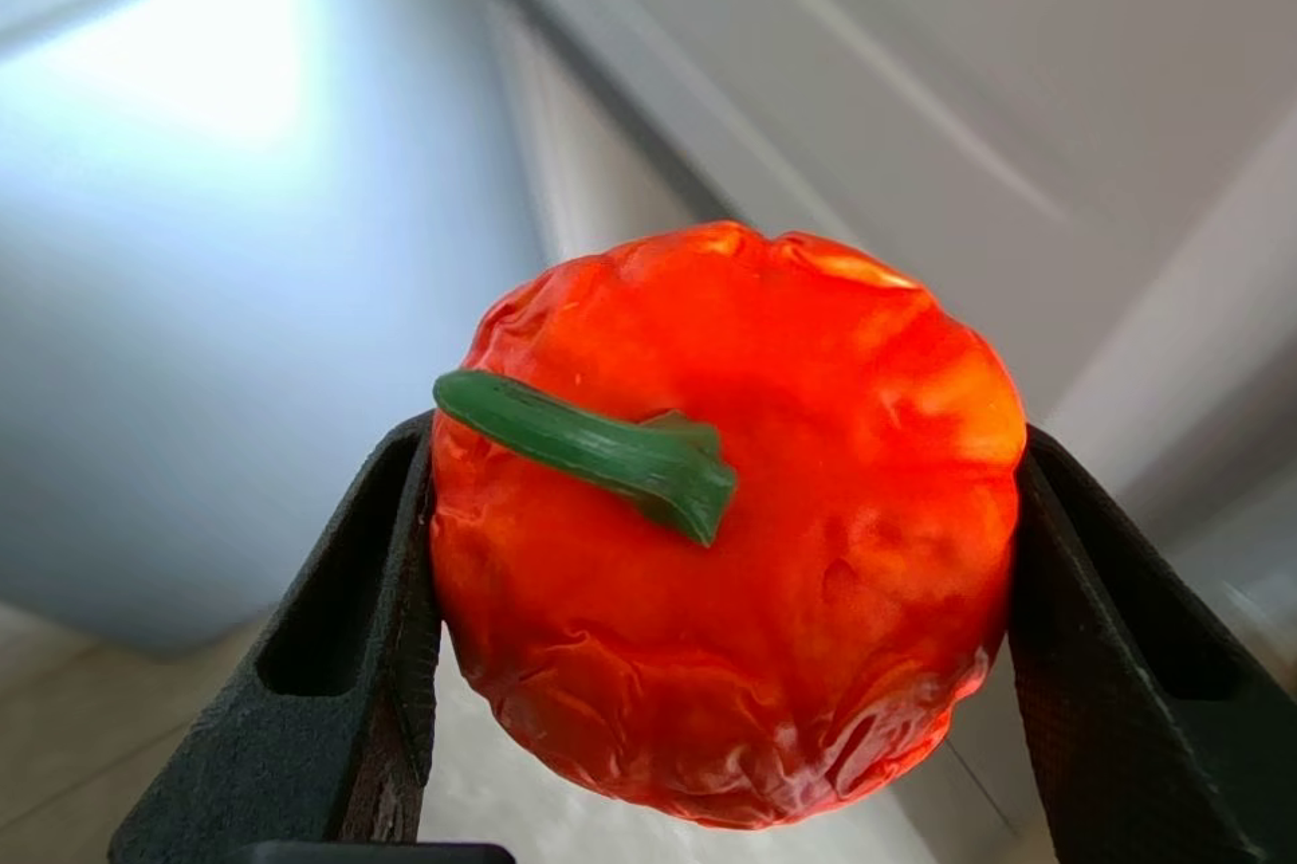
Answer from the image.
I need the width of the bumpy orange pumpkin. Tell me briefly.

The bumpy orange pumpkin has a width of 62 mm.

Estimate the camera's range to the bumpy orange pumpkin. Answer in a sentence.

The distance between the camera and the bumpy orange pumpkin comes out to 86 mm.

